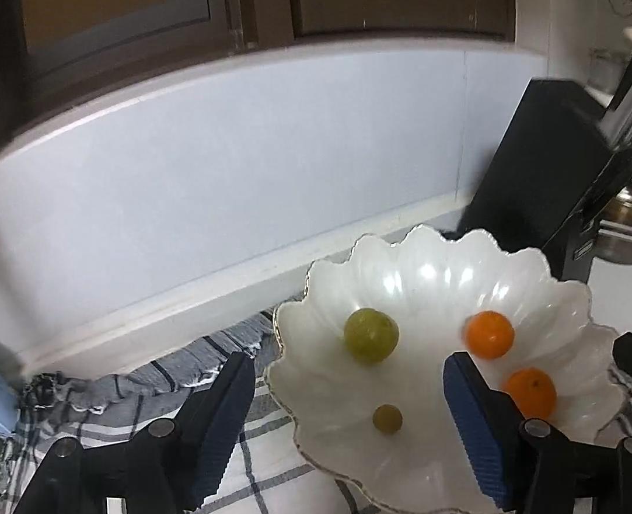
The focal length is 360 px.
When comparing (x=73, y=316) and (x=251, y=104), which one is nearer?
(x=251, y=104)

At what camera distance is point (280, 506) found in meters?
0.219

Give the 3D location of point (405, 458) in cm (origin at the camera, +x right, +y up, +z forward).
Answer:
(6.3, -15.0, 23.0)

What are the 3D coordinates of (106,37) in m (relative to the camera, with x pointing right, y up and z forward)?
(-0.244, 0.247, 0.301)

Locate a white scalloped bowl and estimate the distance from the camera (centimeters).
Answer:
(545, 289), 29.1 centimeters

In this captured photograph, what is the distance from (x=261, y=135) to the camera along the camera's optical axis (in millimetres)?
303

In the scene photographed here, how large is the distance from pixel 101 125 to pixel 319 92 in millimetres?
192

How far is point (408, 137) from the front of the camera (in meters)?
0.369

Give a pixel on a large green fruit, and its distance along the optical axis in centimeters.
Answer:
(370, 336), 28.8 centimeters

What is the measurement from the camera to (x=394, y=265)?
35.4 cm

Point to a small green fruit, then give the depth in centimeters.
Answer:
[387, 419], 24.7 centimeters

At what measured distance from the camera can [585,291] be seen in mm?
255

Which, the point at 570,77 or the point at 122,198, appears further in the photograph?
the point at 570,77

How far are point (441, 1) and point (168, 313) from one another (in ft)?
1.600

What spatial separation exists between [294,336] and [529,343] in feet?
0.704

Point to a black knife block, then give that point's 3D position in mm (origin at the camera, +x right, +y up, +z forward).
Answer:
(545, 172), at (211, 81, 278)

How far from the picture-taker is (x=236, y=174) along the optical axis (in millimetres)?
313

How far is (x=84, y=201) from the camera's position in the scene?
0.853 ft

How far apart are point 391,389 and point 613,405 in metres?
0.183

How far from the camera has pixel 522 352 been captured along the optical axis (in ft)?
0.927

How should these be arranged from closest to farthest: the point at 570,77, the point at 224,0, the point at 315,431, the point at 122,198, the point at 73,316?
1. the point at 315,431
2. the point at 122,198
3. the point at 73,316
4. the point at 224,0
5. the point at 570,77
